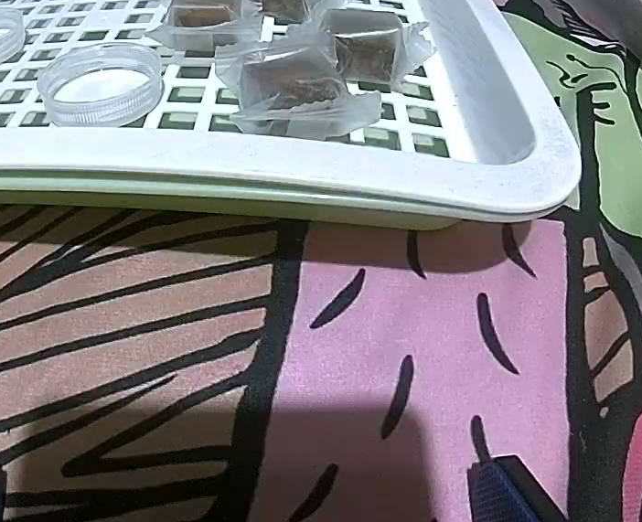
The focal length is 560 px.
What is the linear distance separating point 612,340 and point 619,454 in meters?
0.04

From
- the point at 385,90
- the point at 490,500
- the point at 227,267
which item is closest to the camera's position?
the point at 490,500

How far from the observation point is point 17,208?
0.500ft

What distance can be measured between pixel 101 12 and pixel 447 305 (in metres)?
0.19

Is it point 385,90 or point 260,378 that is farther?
point 385,90

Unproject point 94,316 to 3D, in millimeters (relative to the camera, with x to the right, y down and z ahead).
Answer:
(-56, 14, 131)

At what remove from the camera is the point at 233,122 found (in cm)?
16.7

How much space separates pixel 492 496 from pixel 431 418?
2.7 cm

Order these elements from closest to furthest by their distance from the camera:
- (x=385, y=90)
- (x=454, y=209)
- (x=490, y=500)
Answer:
(x=490, y=500)
(x=454, y=209)
(x=385, y=90)

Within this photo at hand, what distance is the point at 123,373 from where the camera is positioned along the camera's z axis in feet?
0.40

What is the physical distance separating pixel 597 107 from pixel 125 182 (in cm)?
20.5

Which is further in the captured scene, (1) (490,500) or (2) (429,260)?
(2) (429,260)

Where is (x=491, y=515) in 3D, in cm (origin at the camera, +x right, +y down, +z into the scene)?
(3.6, 4.9, 10.0)

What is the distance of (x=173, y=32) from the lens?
179 mm

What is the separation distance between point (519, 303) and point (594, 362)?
2.7cm

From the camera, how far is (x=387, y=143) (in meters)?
0.17

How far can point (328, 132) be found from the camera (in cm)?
15.4

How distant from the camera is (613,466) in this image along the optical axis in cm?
11.8

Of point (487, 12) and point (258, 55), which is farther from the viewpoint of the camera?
point (487, 12)

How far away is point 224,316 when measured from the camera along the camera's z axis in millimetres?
136

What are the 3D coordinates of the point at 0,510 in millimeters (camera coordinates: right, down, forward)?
(-64, 51, 93)

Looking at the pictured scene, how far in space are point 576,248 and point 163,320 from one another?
126 millimetres

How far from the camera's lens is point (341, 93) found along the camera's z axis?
154mm
